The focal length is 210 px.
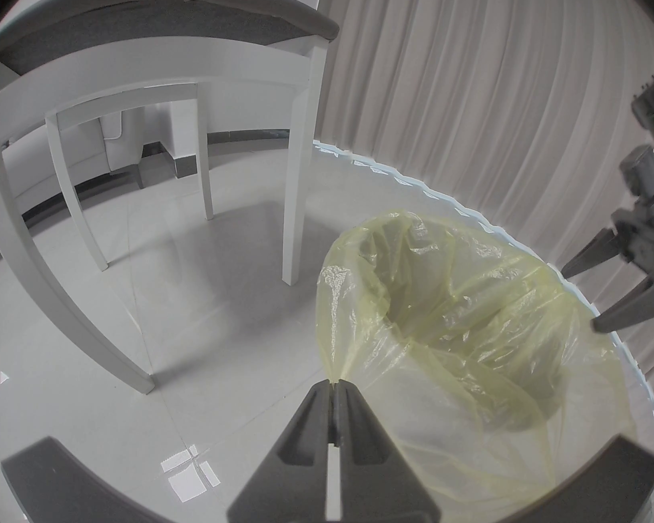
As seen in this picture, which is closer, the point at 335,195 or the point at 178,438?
the point at 178,438

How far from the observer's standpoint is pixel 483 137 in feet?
2.98

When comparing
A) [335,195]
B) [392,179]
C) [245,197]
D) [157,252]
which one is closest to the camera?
[157,252]

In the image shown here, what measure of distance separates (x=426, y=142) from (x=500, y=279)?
1.32 metres

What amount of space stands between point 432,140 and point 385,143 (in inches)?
12.77

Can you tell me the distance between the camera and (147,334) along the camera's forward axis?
0.29 m

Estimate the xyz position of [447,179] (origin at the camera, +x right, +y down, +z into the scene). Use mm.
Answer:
(747, -517, 1145)

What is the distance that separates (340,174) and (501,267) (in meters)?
1.08

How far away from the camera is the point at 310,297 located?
1.387ft

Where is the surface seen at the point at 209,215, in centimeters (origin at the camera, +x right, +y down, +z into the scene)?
(-35.5, -14.4, 57.4)

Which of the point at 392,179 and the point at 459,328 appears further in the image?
the point at 392,179

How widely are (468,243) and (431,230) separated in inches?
1.79

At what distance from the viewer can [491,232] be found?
102.4 cm

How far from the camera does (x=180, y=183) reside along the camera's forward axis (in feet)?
2.52

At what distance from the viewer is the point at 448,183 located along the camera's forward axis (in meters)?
1.15

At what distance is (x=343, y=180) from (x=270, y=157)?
0.53 meters

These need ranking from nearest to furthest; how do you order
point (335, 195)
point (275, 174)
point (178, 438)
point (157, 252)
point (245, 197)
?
point (178, 438) → point (157, 252) → point (245, 197) → point (335, 195) → point (275, 174)

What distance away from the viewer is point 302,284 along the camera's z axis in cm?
44.5

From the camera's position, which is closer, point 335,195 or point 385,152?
point 335,195

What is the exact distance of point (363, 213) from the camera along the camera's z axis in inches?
30.72

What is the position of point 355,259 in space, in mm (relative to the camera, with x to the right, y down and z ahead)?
(18, -2, 129)

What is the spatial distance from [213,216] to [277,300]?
15.50 inches

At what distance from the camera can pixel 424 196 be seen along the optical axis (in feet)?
3.76
